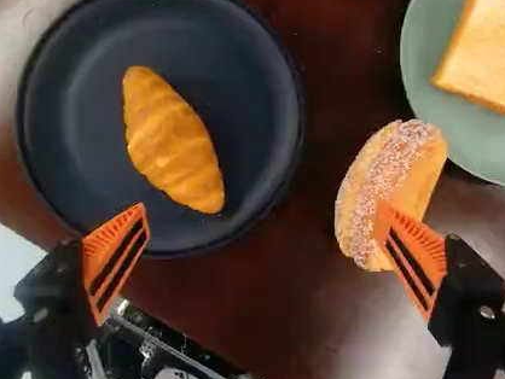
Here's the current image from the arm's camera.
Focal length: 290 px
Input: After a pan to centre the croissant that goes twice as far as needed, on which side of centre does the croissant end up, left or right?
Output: Right.
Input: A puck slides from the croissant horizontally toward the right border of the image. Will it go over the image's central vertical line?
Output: Yes.
